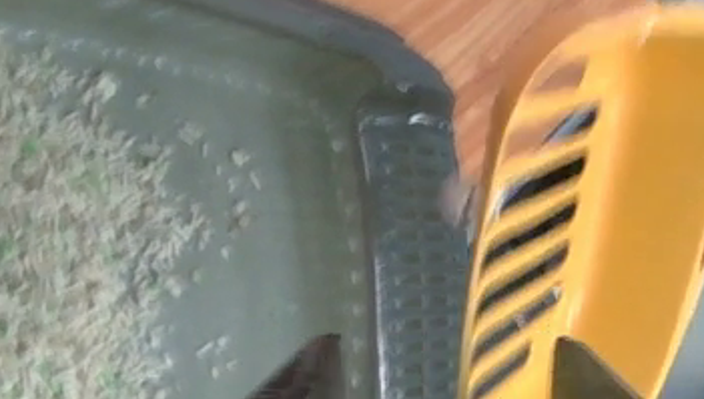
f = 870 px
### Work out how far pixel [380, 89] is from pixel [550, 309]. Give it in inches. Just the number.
7.9

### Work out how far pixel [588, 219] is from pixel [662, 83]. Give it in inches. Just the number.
1.4

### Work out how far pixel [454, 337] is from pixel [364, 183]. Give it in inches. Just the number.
3.3

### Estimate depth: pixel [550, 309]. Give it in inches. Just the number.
7.8

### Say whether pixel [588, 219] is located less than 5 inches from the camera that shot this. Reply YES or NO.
NO

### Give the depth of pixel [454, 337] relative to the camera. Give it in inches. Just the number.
15.9

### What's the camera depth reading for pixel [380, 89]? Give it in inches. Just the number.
15.1

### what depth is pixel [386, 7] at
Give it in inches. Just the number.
20.1

